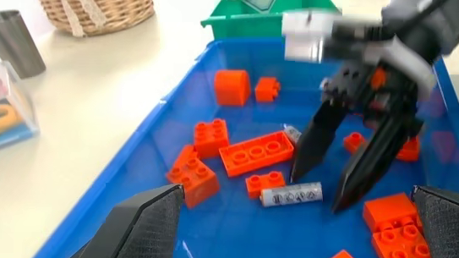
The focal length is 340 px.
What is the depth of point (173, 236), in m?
0.093
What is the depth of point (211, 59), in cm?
35.4
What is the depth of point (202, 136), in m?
0.293
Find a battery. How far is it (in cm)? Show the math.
Location: (290, 194)
Endpoints: (260, 198), (321, 191)
Size in the image = sqrt((321 - 260)^2 + (198 - 191)^2) = 61 px
Actual size ≈ 4.5 cm
Depth = focal length * actual size / size in the image = 340 * 4.5 / 61 = 25.1 cm
